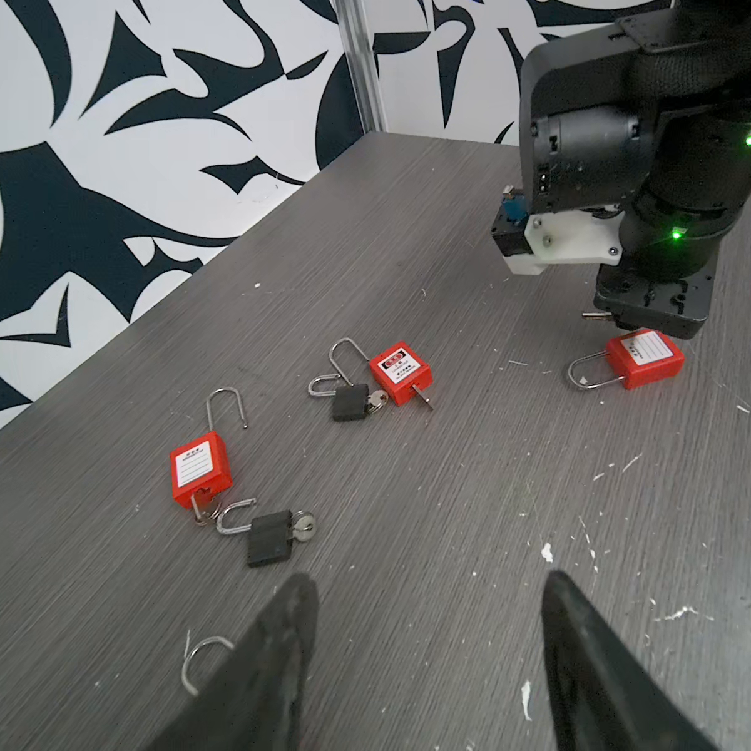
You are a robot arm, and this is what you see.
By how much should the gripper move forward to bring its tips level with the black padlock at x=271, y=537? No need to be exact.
0.15 metres.
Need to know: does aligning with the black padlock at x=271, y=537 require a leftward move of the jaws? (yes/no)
Yes.
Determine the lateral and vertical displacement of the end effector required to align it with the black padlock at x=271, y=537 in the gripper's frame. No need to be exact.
Left: 0.11 metres; down: 0.15 metres.
